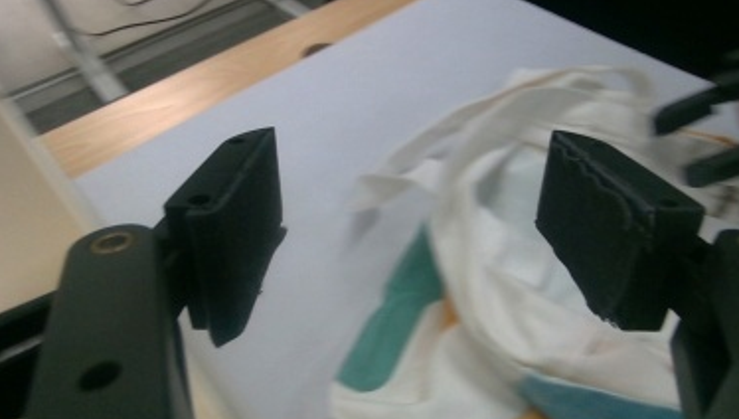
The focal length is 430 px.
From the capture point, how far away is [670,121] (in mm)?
292

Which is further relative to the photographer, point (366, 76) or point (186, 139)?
point (366, 76)

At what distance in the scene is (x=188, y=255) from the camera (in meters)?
0.080

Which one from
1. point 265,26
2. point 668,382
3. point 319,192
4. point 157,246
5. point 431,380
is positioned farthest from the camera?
point 265,26

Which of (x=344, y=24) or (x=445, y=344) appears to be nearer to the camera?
(x=445, y=344)

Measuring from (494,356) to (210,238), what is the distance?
0.189m

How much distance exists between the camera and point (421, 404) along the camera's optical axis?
0.242 metres

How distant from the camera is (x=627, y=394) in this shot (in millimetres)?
200

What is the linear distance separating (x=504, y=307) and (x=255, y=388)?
0.502 ft

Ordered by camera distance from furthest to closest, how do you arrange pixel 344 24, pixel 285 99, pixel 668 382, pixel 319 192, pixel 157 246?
pixel 344 24, pixel 285 99, pixel 319 192, pixel 668 382, pixel 157 246

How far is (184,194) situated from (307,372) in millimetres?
210

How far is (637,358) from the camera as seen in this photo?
21.1 centimetres

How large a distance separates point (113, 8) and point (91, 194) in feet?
5.707

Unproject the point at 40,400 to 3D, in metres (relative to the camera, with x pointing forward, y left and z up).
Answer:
(0.049, 0.037, -0.021)

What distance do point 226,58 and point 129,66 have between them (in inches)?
48.17

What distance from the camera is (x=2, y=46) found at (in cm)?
150.9

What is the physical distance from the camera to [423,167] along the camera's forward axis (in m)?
0.266

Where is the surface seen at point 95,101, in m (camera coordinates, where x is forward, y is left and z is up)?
(1.369, 0.866, 0.342)

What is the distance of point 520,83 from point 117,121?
0.391 m

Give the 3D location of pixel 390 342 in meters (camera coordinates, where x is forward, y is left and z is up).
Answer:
(0.268, -0.013, -0.083)

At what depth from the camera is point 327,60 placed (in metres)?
0.462

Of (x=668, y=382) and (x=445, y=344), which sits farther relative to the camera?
(x=445, y=344)

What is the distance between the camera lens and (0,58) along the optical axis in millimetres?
1467
